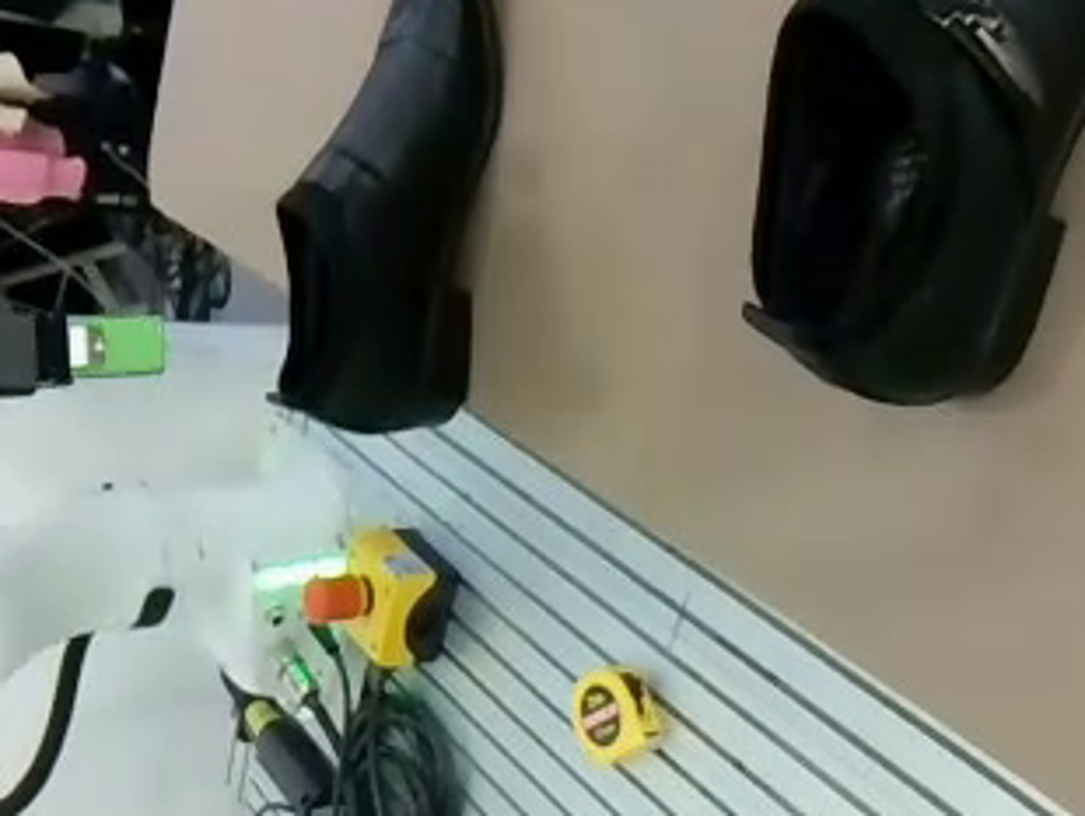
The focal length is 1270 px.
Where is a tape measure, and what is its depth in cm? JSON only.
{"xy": [614, 716], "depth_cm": 78.5}
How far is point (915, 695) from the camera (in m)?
0.464
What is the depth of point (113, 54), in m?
1.833
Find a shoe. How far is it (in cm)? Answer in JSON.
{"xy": [950, 43], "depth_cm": 33.9}
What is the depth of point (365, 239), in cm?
61.0
